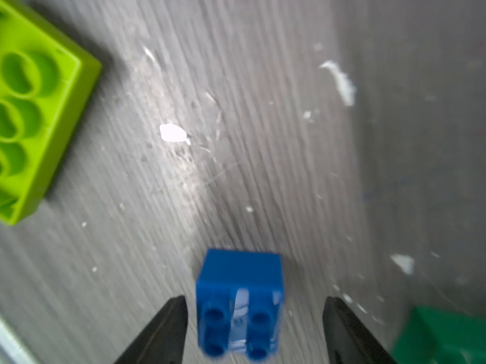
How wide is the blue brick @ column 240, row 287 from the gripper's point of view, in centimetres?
3.1
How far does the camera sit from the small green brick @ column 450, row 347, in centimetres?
9.3
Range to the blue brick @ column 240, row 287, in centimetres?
8.6
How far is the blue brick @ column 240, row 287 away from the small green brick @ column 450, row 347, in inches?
3.4
